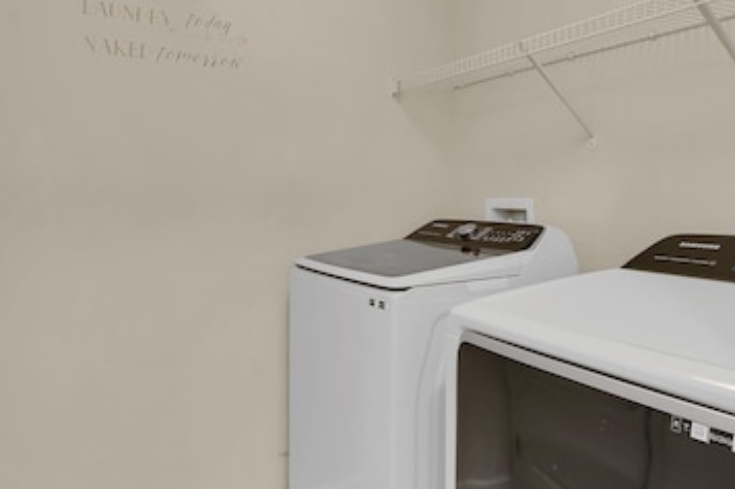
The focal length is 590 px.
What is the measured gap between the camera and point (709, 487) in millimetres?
1023

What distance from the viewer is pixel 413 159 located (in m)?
2.65

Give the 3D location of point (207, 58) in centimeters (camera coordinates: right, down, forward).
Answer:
(-62, -71, 213)

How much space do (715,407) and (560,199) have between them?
4.32 ft

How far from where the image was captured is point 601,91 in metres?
2.08

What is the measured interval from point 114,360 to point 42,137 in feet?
2.76

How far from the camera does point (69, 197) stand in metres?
1.93

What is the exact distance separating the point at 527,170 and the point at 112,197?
157 cm

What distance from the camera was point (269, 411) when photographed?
7.81 ft

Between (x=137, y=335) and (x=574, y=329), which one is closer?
(x=574, y=329)

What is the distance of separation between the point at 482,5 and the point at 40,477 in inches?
98.8

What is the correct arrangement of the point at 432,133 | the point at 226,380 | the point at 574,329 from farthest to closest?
the point at 432,133, the point at 226,380, the point at 574,329

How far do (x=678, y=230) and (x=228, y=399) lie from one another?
162 cm

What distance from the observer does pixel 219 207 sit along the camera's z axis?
2214mm

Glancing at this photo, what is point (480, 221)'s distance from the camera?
228cm

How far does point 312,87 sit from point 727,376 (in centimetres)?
178

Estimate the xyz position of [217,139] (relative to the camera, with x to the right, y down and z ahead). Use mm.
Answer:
(-585, -409, 2188)

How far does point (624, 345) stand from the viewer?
116 centimetres

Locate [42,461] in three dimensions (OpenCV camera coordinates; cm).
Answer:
(-114, 75, 196)

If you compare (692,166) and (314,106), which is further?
(314,106)

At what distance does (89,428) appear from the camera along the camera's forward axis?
2.04 meters

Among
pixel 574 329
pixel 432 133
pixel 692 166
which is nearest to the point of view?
pixel 574 329

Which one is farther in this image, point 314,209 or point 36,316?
point 314,209
